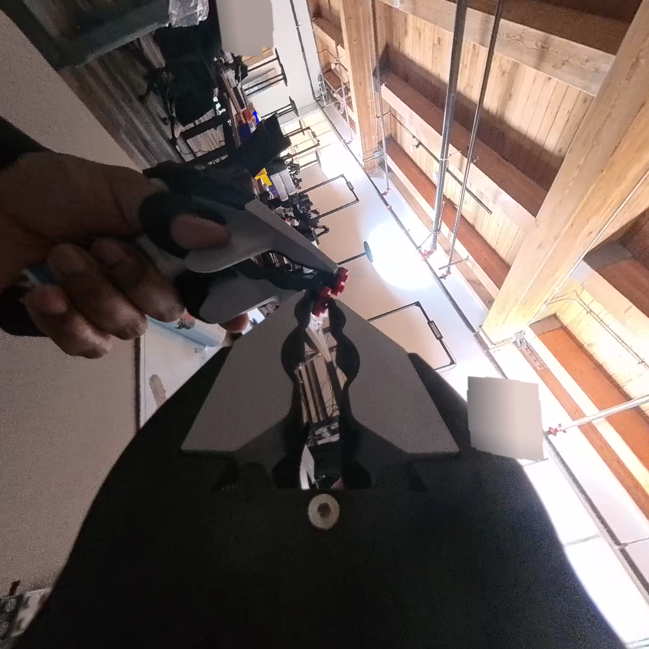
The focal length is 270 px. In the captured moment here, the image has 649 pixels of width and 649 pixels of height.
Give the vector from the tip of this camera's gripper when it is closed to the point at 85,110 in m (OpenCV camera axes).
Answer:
(-0.309, -0.263, 0.200)

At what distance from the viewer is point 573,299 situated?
2.960m

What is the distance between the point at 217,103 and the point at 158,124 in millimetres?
854

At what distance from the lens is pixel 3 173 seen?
5.00 inches

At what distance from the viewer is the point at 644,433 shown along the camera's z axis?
2.620 metres

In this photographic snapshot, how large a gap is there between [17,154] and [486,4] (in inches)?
156.18

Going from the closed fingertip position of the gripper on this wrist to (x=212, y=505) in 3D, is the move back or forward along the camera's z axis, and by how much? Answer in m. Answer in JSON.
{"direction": "back", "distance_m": 0.102}

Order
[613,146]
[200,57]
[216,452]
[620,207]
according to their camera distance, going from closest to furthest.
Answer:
[216,452], [613,146], [620,207], [200,57]

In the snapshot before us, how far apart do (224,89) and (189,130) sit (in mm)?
662

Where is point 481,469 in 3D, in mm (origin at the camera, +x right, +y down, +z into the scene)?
(36, 33, 62)

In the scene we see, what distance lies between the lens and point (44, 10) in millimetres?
1194

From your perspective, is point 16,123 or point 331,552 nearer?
point 331,552

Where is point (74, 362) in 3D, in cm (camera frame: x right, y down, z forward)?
(-20.6, 3.1, 22.4)

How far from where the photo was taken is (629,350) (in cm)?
255.1

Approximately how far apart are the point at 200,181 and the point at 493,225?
458.9cm

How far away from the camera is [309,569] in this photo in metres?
0.044

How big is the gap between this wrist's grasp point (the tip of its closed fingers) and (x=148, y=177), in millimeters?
139

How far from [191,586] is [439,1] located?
4541 millimetres

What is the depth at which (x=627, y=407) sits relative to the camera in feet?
7.081

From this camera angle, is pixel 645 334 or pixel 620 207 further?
pixel 645 334

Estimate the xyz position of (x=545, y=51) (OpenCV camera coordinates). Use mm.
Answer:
(1649, -2043, 2036)

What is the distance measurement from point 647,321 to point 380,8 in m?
5.646

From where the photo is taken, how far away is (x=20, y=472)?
0.552ft

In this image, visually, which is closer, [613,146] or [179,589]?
[179,589]

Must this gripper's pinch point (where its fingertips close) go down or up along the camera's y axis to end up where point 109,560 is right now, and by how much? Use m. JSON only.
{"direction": "down", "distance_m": 0.055}

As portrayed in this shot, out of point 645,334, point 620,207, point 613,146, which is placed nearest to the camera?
point 613,146

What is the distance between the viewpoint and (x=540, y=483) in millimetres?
3183
